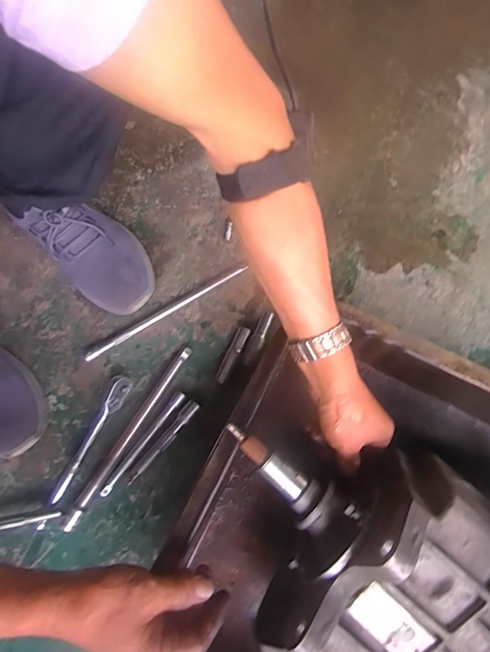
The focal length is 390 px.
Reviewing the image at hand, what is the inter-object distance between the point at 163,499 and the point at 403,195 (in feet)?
1.802

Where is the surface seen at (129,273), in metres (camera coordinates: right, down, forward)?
(-0.152, -0.072, 0.526)

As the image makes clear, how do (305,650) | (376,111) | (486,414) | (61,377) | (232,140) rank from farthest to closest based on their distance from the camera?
(376,111), (61,377), (486,414), (305,650), (232,140)

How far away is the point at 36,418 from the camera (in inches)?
19.27

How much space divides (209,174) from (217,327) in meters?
0.247

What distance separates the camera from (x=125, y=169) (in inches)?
23.67

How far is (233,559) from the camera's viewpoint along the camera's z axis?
1.512 feet

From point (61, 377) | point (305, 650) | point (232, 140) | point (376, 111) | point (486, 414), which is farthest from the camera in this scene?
point (376, 111)

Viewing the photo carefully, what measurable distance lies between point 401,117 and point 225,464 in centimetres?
60.3

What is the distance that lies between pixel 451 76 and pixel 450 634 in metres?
0.768

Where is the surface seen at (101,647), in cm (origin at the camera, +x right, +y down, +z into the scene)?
(-10.4, 23.7, 29.6)

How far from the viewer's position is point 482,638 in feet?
0.900

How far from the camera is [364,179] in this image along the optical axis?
0.591m

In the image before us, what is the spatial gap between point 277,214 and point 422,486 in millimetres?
255

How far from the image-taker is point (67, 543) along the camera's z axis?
478 millimetres

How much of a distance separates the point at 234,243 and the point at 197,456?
300 millimetres

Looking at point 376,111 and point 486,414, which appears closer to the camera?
point 486,414

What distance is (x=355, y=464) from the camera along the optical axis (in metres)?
0.377

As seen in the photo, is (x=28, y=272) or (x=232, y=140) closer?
(x=232, y=140)

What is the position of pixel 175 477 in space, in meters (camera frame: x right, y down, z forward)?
(-0.086, 0.190, 0.499)

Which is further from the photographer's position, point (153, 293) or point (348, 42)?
point (348, 42)

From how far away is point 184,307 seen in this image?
1.801 feet

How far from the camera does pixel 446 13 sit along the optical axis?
68.4 cm
